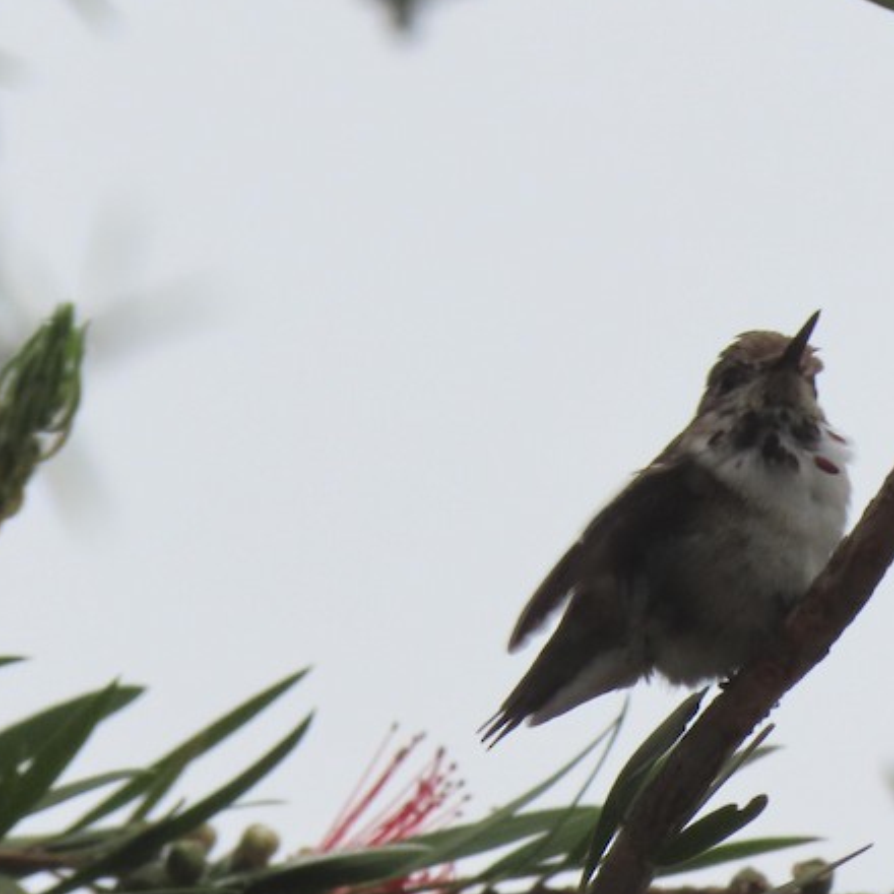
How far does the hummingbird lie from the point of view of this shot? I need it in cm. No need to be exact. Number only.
71
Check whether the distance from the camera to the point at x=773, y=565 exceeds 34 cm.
yep
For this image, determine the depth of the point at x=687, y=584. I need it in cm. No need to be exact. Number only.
71
